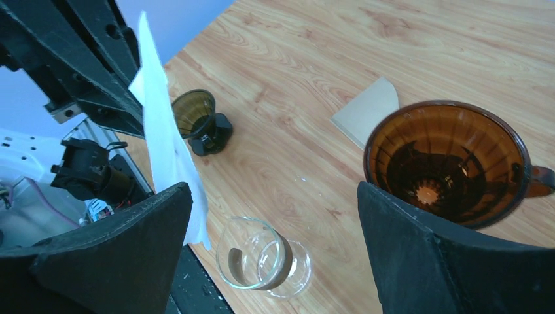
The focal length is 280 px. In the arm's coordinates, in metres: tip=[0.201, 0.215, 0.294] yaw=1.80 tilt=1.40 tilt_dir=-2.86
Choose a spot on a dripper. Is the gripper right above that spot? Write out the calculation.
Dripper: pixel (445, 160)
Going straight down, the gripper lands at: (334, 266)
Error right in the image: about 0.125 m
Error up in the image: about 0.060 m
Image right, in the arm's axes = (cos(yaw), sin(yaw)) = (cos(1.80), sin(1.80)) = (-0.227, 0.974)
Image up, in the arm's axes = (-sin(yaw), cos(yaw)) = (-0.974, -0.227)
Move = error right * image right + error up * image up = 0.125 * (-0.227, 0.974) + 0.060 * (-0.974, -0.227) = (-0.087, 0.108) m
New position = tip + move = (0.201, 0.215) + (-0.087, 0.108) = (0.114, 0.323) m
Distance to move = sqrt((-0.087)^2 + 0.108^2) = 0.139 m
Lined up (within 0.02 m)? 0.139 >= 0.02, so no
